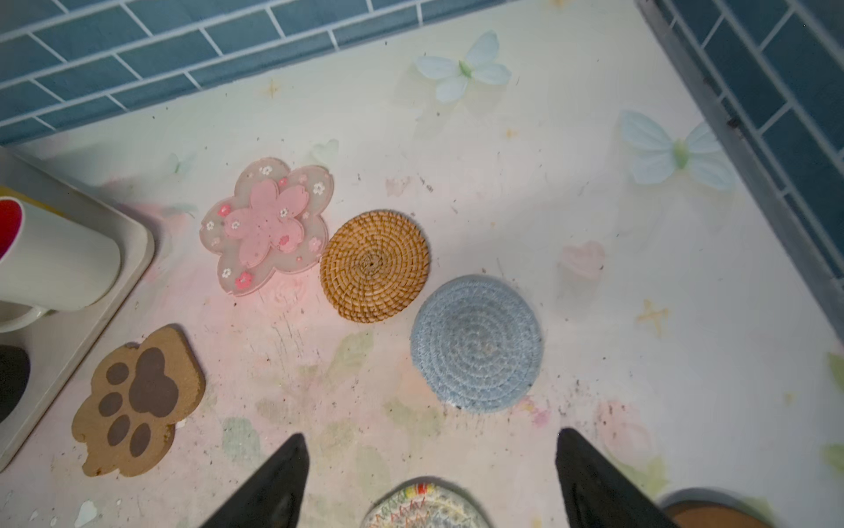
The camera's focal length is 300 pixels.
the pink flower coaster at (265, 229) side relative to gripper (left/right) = left
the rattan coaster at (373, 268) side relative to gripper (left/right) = left
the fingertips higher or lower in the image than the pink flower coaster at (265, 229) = lower
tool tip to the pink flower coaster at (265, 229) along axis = 25.4 centimetres
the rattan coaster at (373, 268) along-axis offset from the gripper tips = 20.2 centimetres
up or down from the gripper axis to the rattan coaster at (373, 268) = down
